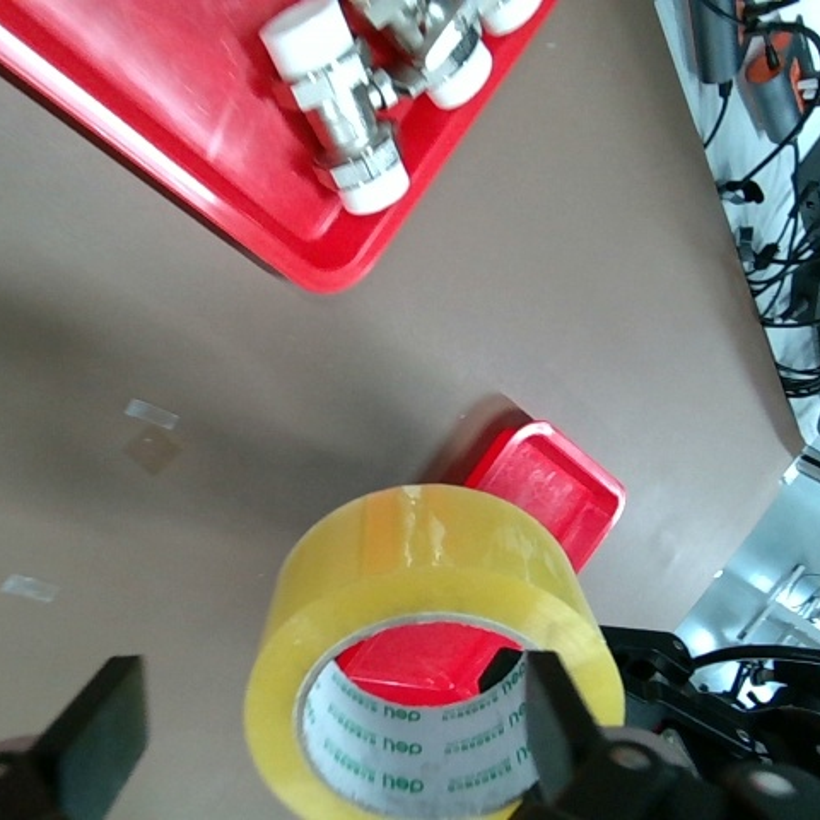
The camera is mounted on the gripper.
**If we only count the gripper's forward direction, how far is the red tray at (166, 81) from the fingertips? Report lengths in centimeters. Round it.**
18 cm forward.

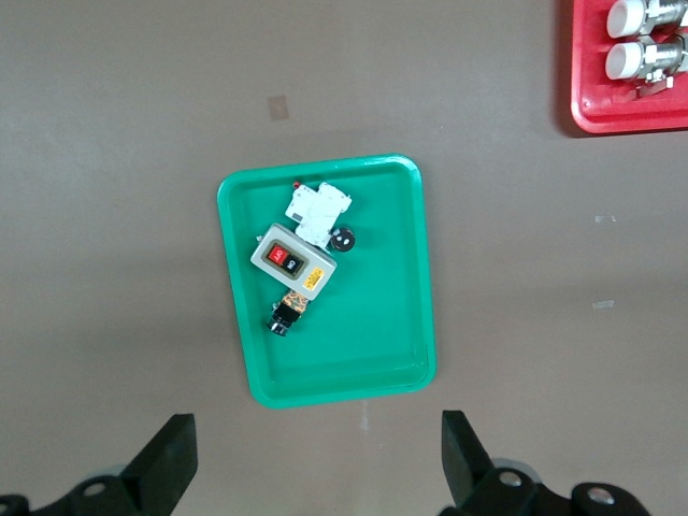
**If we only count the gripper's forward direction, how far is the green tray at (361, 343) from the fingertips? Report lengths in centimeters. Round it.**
43 cm forward.

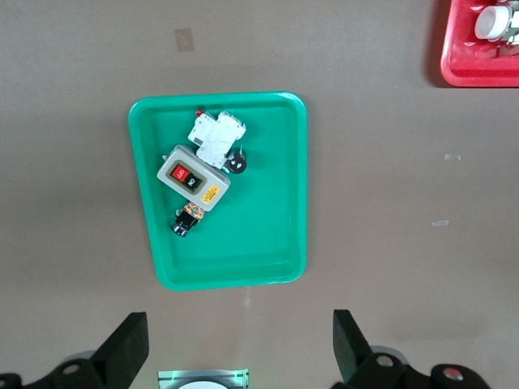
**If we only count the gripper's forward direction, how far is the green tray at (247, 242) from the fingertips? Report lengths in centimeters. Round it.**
40 cm forward.

